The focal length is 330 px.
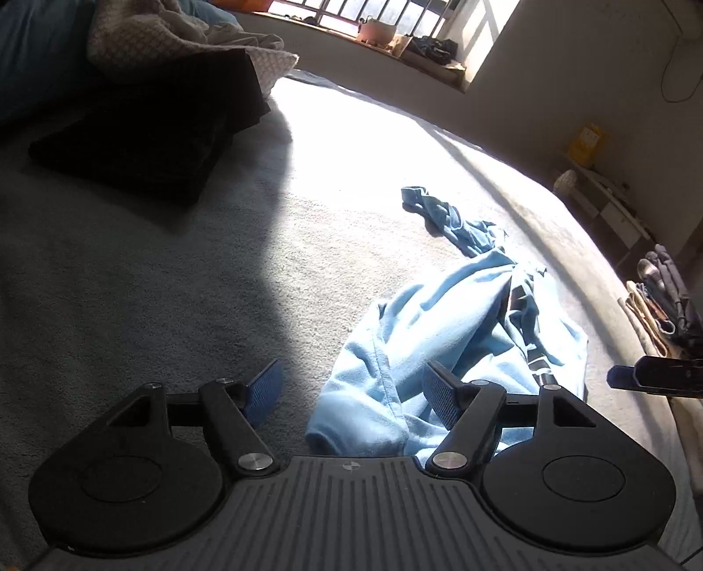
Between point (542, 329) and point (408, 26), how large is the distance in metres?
2.280

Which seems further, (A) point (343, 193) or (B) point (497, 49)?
(B) point (497, 49)

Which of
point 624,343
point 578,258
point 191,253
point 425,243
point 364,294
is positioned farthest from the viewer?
point 578,258

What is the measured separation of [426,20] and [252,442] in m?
2.498

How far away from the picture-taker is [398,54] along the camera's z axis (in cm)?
140.1

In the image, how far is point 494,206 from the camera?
0.587 meters

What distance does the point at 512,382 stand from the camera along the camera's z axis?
0.234 m

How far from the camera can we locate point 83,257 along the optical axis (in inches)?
7.06

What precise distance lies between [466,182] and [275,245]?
490mm

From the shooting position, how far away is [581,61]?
1.174m

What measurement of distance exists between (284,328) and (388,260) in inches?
5.34

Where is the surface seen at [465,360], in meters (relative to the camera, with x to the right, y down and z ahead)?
(0.091, 0.057, 0.253)

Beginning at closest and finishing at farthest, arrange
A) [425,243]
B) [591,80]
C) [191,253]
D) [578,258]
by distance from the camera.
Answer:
[191,253] → [425,243] → [578,258] → [591,80]

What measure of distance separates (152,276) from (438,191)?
440mm

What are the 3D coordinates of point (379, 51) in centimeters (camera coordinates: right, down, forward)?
(12.4, -116.5, 129.8)

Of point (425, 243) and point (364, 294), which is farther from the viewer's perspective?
point (425, 243)

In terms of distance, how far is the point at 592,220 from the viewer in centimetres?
136.7

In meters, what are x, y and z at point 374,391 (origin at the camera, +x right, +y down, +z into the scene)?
(0.011, 0.056, 0.176)

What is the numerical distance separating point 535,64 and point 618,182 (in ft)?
2.994

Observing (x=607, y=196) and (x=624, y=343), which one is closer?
(x=624, y=343)

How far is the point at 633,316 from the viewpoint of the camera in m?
0.562

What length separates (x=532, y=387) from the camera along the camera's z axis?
0.234m

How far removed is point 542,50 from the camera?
118.3 centimetres
